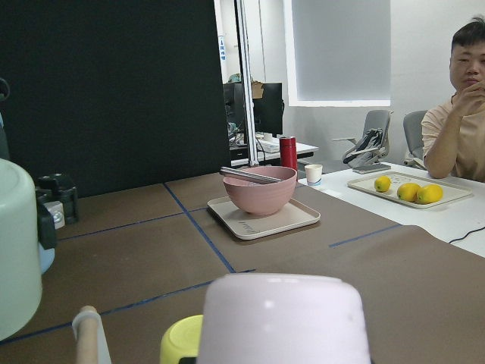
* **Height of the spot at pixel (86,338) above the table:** 17.8 centimetres
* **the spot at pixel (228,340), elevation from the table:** 25.3 centimetres
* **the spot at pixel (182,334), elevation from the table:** 16.2 centimetres
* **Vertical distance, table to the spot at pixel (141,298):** 0.0 centimetres
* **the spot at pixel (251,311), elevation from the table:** 26.1 centimetres
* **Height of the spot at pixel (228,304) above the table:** 26.1 centimetres
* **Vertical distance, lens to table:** 33.0 centimetres
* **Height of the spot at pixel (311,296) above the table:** 26.5 centimetres
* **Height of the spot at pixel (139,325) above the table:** 0.0 centimetres
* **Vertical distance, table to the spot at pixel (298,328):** 25.8 centimetres
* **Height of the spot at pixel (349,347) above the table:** 25.4 centimetres
